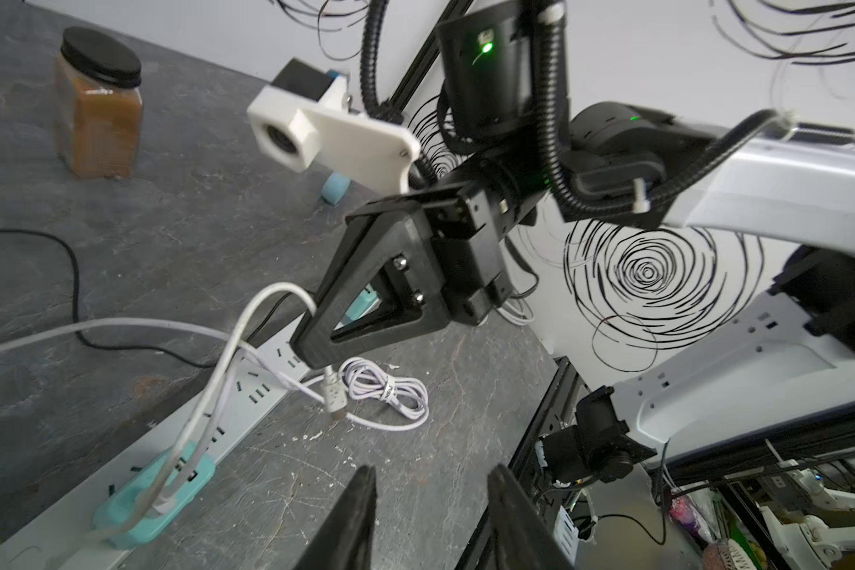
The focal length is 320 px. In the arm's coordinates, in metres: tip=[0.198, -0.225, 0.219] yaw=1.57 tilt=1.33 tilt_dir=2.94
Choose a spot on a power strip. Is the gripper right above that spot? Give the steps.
Power strip: pixel (65, 520)
Where the gripper would land: (225, 564)
Offset right in the image ≈ -0.088 m
Offset up in the image ≈ 0.007 m
Image right, in the arm's axes = (cos(yaw), sin(yaw)) = (cos(1.57), sin(1.57)) = (0.001, 1.000)
Image up, in the arm's axes = (-sin(yaw), cos(yaw)) = (-1.000, 0.001)
Move = offset right * image right + offset up * image up = -0.088 * (0.001, 1.000) + 0.007 * (-1.000, 0.001) = (-0.007, -0.088) m
Goal = tip + move = (0.198, -0.225) + (-0.007, -0.088) = (0.191, -0.313) m
Distance to move = sqrt((-0.007)^2 + (-0.088)^2) = 0.088 m
Lined up (within 0.02 m)? 0.088 >= 0.02, so no
